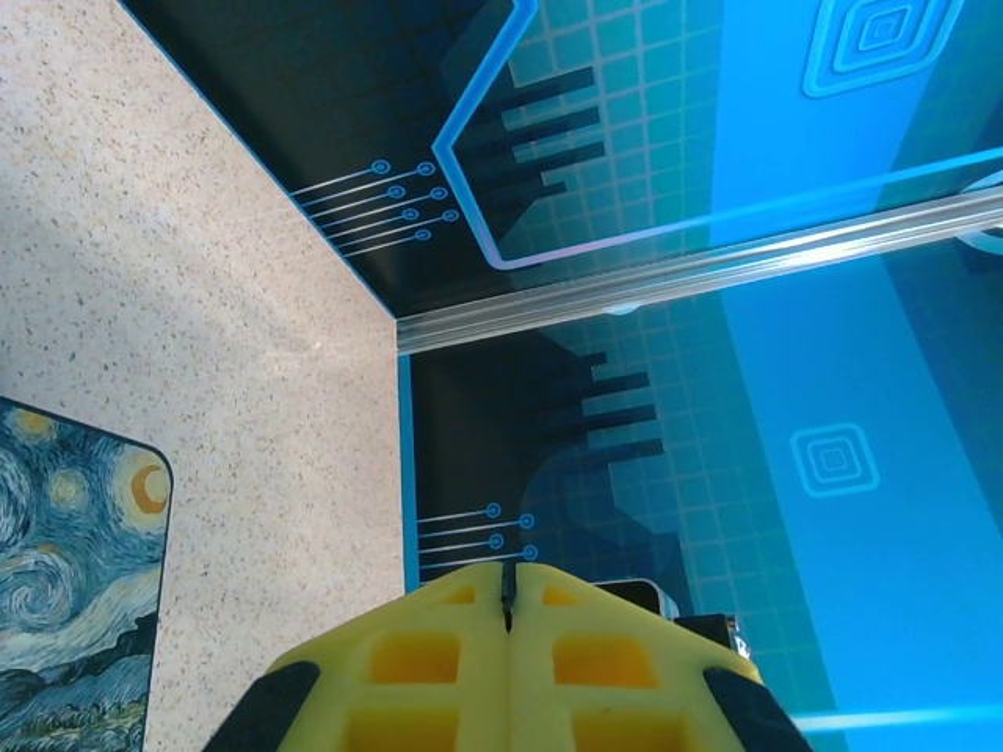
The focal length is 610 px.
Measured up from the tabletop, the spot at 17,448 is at 7.6 cm.
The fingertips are 24.5 cm off the tabletop.
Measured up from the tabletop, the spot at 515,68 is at 23.4 cm.
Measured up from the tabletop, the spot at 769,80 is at 44.8 cm.
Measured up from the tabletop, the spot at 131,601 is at 7.5 cm.
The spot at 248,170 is 0.0 cm above the tabletop.
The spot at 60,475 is 7.6 cm above the tabletop.
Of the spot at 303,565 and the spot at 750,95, the spot at 303,565 is lower.
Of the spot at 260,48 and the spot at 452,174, the spot at 260,48 is lower.
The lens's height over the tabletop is 26.8 cm.
